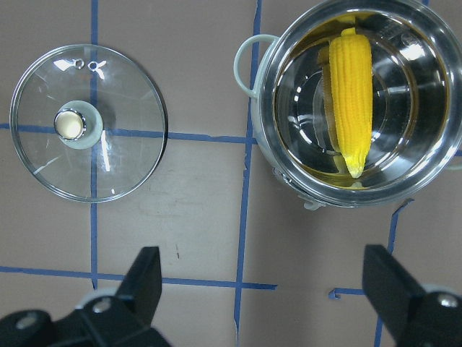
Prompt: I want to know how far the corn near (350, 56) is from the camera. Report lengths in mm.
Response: 409

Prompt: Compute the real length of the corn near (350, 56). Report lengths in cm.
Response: 18.6

